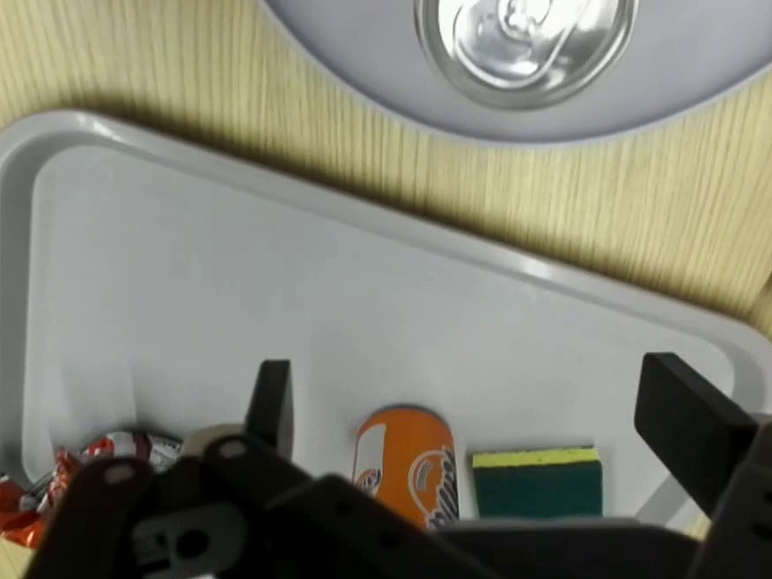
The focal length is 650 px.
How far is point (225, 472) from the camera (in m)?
0.11
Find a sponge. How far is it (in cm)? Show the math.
Position in the image: (537, 488)
Edge pixels: (472, 487), (602, 480)
Size in the image = sqrt((602 - 472)^2 + (487 - 480)^2) = 130 px
Physical size: about 7.2 cm
Distance = focal length * physical size / size in the image = 650 * 7.2 / 130 = 36.0 cm
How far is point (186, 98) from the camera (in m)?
0.29
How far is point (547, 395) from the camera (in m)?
0.35
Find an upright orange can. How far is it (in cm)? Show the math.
Position in the image: (403, 461)
Edge pixels: (353, 466), (456, 466)
Size in the image = 456 - 353 = 103 px
Physical size: about 5.4 cm
Distance = focal length * physical size / size in the image = 650 * 5.4 / 103 = 34.1 cm
